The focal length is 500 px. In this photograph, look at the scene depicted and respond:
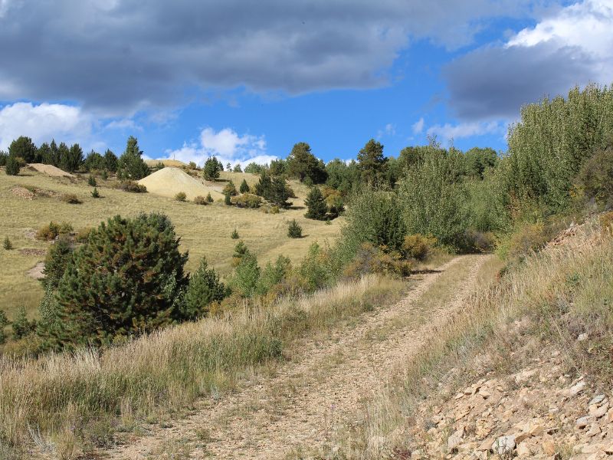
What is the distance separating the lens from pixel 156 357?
842 centimetres

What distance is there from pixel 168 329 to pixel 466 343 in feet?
22.7

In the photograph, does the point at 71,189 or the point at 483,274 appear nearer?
the point at 483,274

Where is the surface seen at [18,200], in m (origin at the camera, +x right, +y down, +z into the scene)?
(-33.92, -3.48, 59.00)

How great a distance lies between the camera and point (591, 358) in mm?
4785

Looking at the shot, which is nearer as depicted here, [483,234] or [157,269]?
[157,269]

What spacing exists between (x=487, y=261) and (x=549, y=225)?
4.79 meters

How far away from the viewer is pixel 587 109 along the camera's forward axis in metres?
24.1

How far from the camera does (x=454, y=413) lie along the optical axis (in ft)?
16.7

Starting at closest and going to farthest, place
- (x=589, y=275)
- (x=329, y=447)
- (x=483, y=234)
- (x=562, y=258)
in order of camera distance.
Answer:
(x=329, y=447), (x=589, y=275), (x=562, y=258), (x=483, y=234)

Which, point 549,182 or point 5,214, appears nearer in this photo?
point 549,182

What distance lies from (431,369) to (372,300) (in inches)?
321

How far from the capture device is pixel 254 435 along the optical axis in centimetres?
618

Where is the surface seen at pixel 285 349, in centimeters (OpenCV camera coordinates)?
(-43, 244, 1024)

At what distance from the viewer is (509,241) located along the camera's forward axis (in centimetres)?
2064

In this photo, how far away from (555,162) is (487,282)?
486 inches

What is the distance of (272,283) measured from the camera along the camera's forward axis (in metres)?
21.5

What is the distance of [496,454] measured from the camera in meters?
4.08

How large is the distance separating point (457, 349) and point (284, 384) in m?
2.94

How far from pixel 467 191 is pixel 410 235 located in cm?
1348

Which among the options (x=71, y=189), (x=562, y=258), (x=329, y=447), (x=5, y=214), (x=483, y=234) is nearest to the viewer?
(x=329, y=447)

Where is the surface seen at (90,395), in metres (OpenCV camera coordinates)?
(-3.02, 2.31, 7.00)

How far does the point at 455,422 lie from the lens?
492cm
